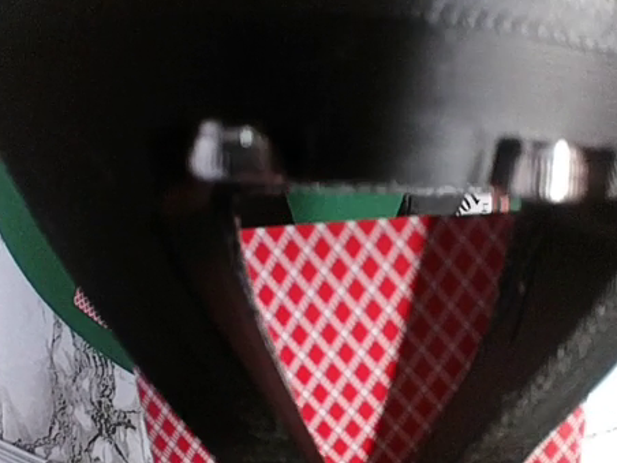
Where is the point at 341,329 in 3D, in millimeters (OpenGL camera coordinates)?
(4, -12, -55)

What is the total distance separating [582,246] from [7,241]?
301 millimetres

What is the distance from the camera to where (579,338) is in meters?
0.036

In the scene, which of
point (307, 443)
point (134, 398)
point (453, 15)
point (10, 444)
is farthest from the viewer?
point (10, 444)

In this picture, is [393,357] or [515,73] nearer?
[515,73]

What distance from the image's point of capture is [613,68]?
0.025 metres

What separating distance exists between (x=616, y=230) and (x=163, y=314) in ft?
0.126

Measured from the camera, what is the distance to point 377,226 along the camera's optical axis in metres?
0.054

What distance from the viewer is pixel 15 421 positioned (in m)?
0.255

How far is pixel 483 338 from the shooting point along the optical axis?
51mm

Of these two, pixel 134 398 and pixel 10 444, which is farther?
pixel 10 444

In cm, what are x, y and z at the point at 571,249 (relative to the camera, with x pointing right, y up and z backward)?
(2.5, -0.2, -3.9)

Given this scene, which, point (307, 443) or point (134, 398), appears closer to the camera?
point (307, 443)

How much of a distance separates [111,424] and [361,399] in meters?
0.235

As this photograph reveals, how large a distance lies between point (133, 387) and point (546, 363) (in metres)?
0.239

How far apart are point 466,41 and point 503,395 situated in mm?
34

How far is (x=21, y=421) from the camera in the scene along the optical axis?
9.99 inches

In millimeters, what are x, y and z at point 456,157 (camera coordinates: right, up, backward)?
(10, 5, -30)

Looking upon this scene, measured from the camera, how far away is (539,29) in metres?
0.024

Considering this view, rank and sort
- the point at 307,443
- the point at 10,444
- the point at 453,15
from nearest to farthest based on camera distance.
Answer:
1. the point at 453,15
2. the point at 307,443
3. the point at 10,444

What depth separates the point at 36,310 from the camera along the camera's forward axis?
0.246m

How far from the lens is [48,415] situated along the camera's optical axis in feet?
0.811
